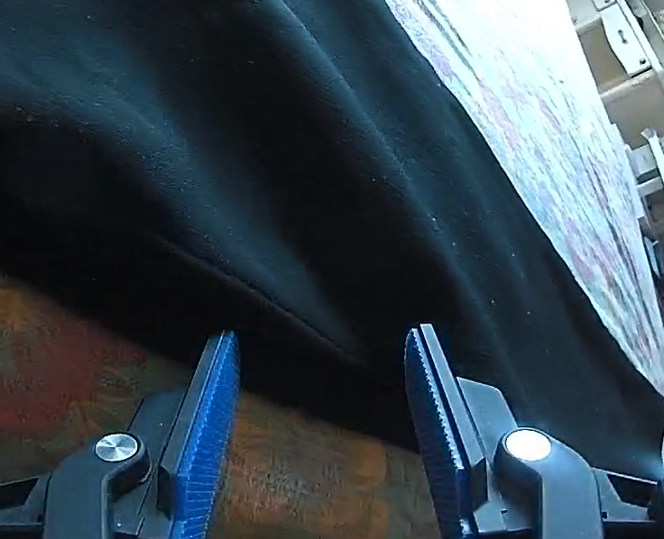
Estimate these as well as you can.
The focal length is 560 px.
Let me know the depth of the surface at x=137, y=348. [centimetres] It's 11 cm away.
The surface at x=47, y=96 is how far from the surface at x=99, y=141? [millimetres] Somewhere around 13 mm.
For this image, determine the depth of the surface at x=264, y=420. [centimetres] The surface at x=264, y=420 sits about 13 cm away.
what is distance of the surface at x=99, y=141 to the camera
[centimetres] 9 cm, roughly.
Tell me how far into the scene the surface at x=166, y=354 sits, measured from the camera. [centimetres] About 12 cm from the camera.
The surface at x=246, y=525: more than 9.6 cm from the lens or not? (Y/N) Y.
